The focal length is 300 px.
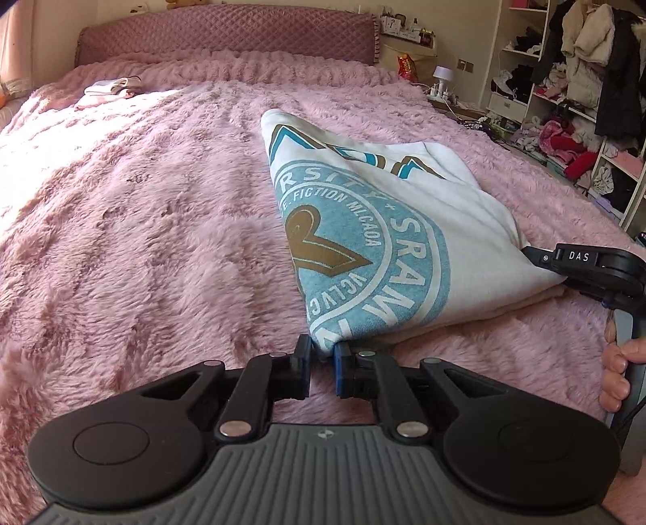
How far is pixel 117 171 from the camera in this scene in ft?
1.002

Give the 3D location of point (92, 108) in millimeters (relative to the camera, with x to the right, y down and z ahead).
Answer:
(-816, -569, 714)

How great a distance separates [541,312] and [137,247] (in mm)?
329

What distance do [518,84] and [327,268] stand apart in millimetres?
2857

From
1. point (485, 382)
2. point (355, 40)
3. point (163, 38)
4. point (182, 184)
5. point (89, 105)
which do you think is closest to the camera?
point (485, 382)

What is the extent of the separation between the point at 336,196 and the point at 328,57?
6.103 feet

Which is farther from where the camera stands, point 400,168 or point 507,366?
point 400,168

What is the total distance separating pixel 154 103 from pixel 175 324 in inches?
34.92

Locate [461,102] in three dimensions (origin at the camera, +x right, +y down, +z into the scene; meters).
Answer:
(0.778, -0.939, 1.388)

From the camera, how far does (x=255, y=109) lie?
638mm

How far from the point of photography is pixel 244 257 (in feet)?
0.701

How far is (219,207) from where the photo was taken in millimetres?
263

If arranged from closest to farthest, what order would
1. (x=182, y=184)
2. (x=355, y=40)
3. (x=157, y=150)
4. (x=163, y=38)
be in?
(x=182, y=184), (x=157, y=150), (x=163, y=38), (x=355, y=40)

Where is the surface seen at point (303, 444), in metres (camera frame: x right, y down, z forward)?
(-0.004, 0.038, 0.058)

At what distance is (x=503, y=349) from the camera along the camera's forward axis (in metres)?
0.169

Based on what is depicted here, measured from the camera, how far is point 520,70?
1.803m

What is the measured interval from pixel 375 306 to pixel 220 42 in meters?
1.949

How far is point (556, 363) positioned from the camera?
16.0 cm

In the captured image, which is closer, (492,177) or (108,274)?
(108,274)

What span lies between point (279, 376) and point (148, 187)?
28.4cm

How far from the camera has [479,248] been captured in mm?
187

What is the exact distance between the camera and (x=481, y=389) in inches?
2.92
